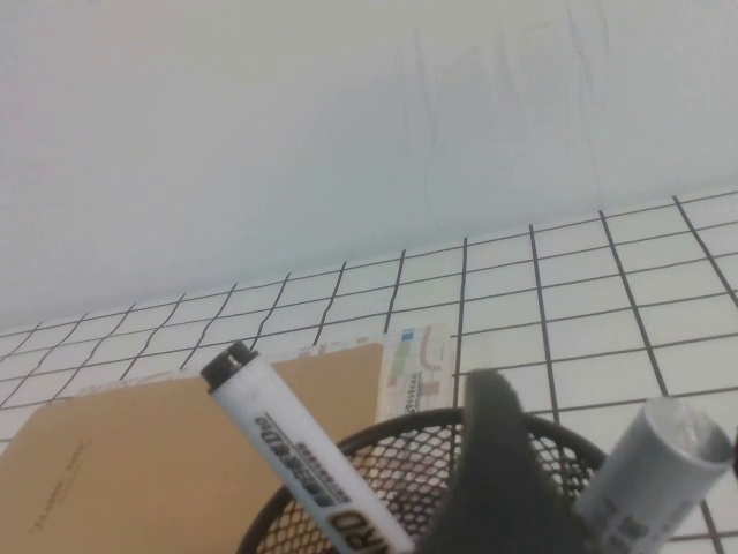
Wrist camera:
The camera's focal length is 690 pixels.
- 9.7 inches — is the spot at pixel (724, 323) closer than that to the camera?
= No.
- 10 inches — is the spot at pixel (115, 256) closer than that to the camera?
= No.
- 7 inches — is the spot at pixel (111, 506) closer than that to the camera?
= No.
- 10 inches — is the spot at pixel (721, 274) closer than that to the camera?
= No.
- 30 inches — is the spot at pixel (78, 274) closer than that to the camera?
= Yes.
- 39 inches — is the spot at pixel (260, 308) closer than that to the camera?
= Yes.
